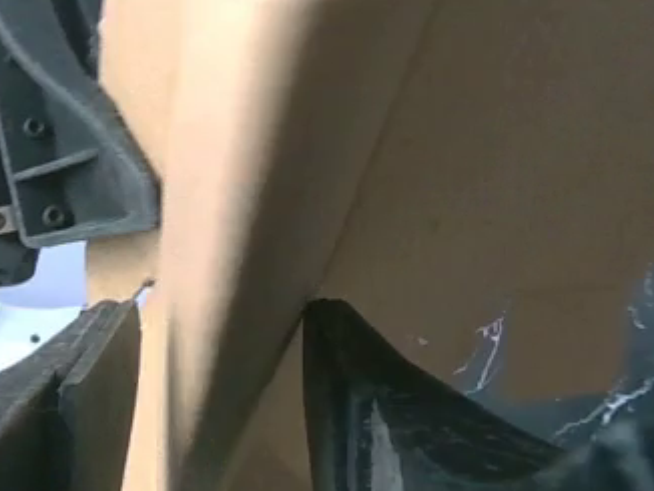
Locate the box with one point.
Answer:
(279, 135)

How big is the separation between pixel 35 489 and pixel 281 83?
53mm

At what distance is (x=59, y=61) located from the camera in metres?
0.23

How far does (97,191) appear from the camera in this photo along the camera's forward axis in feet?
0.76

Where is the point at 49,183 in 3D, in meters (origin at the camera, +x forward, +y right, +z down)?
(0.248, -0.090, -0.020)

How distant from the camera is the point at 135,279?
0.784ft

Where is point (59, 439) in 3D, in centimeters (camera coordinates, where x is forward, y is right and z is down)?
(9.3, -3.2, 2.3)

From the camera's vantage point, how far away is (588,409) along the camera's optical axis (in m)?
0.38

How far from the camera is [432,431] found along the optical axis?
0.266 feet

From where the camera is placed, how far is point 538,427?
1.309 feet

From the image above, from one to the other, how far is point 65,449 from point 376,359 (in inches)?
1.60

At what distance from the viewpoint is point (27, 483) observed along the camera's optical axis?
8.3 centimetres

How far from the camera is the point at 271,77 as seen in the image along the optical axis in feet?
0.30
